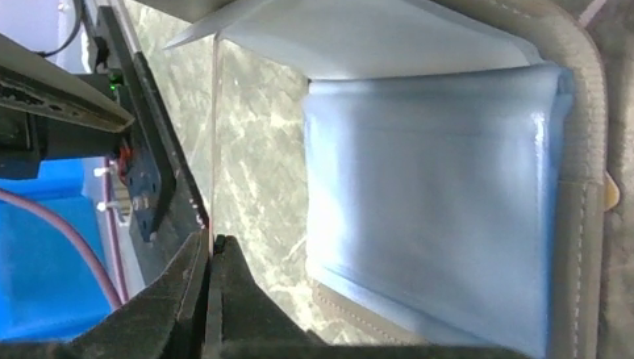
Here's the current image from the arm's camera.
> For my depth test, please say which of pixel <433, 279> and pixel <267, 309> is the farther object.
Pixel <433, 279>.
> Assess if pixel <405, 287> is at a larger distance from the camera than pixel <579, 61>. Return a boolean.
True
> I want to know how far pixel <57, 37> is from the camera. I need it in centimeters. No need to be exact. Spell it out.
Sixty-seven centimetres.
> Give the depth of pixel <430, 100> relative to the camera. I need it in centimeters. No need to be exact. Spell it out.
Fifteen centimetres.
